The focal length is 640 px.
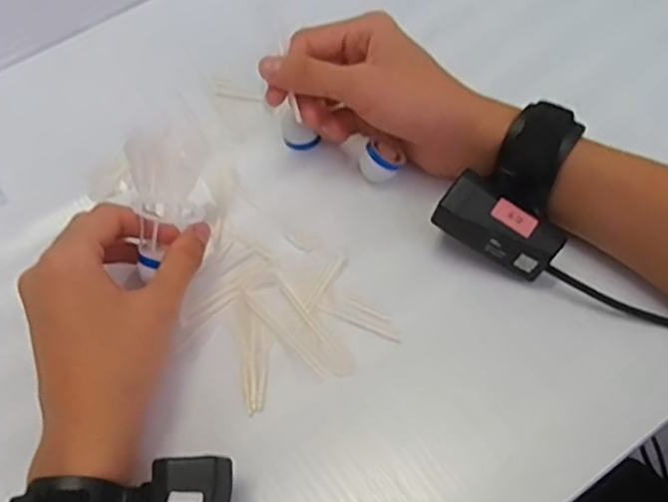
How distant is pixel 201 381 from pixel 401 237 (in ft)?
0.478

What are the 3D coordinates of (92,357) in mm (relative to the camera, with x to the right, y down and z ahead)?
(-116, 52, 307)

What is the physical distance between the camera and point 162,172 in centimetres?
38.3

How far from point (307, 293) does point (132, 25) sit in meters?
0.306

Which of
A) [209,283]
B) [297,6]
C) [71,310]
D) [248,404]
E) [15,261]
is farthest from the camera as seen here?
[297,6]

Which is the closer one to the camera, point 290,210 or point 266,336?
point 266,336

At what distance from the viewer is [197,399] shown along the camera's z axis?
34.3cm

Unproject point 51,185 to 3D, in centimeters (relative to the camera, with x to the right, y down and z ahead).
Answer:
(-19.7, -4.4, 46.2)

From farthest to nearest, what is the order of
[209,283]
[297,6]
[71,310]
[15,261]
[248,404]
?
[297,6]
[15,261]
[209,283]
[248,404]
[71,310]

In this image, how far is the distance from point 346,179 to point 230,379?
154 millimetres

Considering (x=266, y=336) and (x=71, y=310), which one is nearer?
(x=71, y=310)

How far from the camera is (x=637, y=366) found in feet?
1.125

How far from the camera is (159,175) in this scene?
383 millimetres

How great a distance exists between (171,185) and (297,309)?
10.4 cm

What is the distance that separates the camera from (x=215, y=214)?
16.68 inches

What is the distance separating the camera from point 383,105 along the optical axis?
37.6 centimetres

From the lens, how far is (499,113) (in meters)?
0.366

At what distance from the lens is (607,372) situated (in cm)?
34.7

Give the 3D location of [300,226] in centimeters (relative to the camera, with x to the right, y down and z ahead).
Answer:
(-2.1, -1.5, 41.1)

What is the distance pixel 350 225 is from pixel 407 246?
0.132 feet

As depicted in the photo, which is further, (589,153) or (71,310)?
(589,153)

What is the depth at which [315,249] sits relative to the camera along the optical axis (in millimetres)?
399

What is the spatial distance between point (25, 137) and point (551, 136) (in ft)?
1.197
